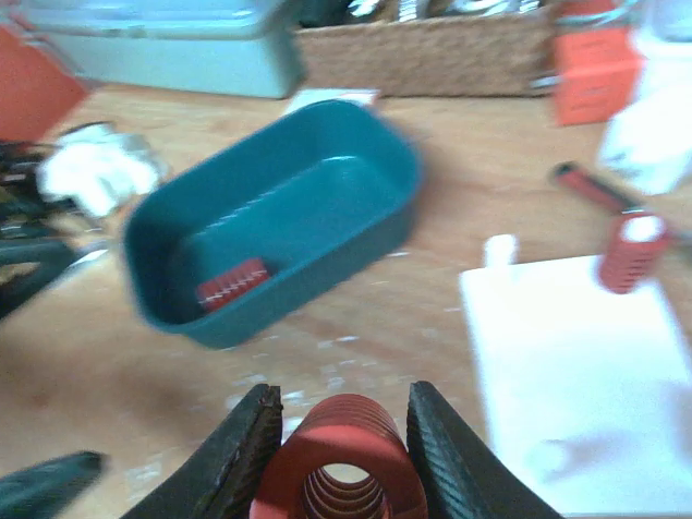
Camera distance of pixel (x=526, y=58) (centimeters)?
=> Looks like 38.4cm.
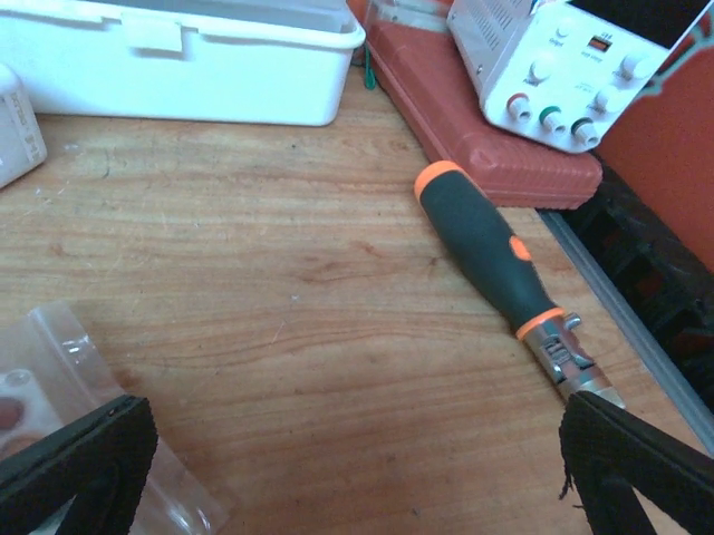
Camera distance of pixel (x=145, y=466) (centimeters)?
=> Looks like 9.3cm.
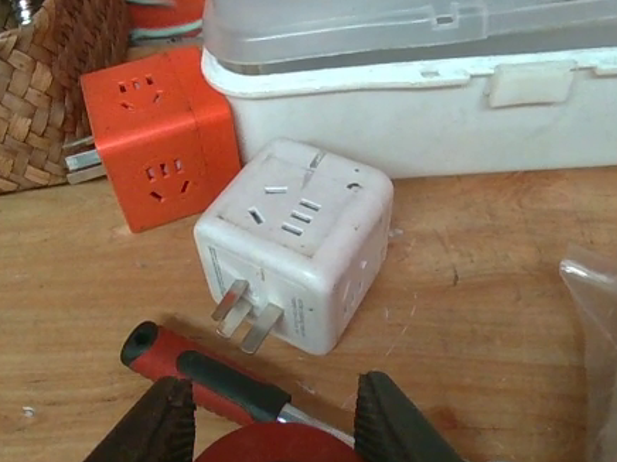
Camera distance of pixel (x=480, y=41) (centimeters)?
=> Looks like 21.8cm.
